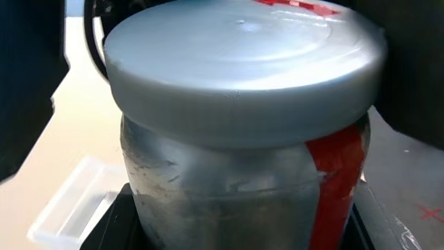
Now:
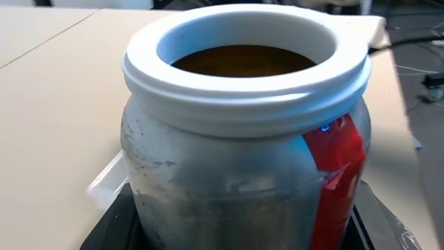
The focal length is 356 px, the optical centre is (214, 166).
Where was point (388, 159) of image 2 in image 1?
hidden
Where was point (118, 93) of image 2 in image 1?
[59, 113]
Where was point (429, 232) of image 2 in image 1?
hidden
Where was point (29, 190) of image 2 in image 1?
out of view
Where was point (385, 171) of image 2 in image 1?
hidden
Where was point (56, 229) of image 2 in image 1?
out of view
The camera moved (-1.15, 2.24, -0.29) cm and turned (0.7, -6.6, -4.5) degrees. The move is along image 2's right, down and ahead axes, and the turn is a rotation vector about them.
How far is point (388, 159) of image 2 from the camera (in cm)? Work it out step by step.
Match in image 1: hidden, so can't triangulate
Depth ≈ 35.1 cm
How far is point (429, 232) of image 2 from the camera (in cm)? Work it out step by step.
Match in image 1: hidden, so can't triangulate
Depth ≈ 26.8 cm
